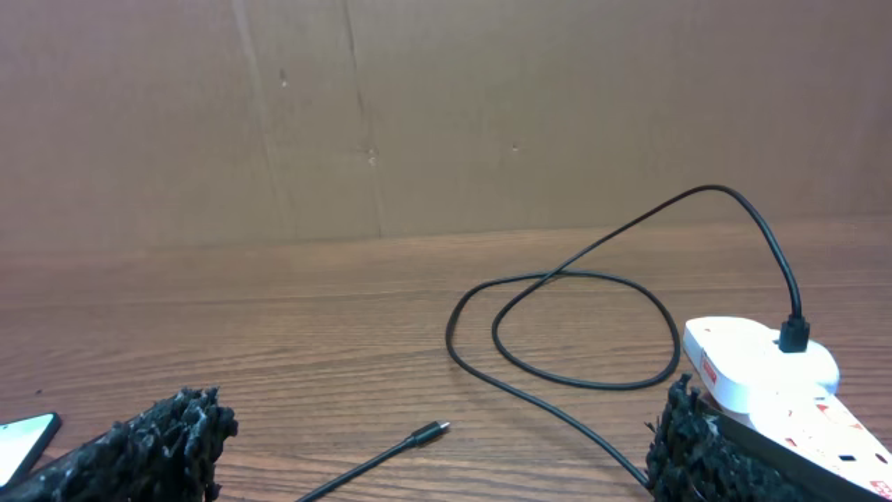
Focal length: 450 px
> Which edge of the image, left or right, is the gripper closer to than the connector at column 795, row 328 is?
Options: right | left
left
> Which gripper side, left or right, should face away from the connector for a sideways push, as the camera sees it?
Options: right | left
left
> If you cut the picture in two and binned the half without the phone, which half, right or left, did you bin?
Options: right | left
right
> Someone directly in front of the camera, looking back at it, wants to face the phone. Should they turn left or right?
Options: left | right
right
> After a quarter turn clockwise of the image, which of the phone or the connector lies closer to the left edge?
Options: the connector | the phone
the phone
> After a quarter turn clockwise of the image, which of the phone or the connector lies closer to the left edge?
Options: the phone | the connector
the phone
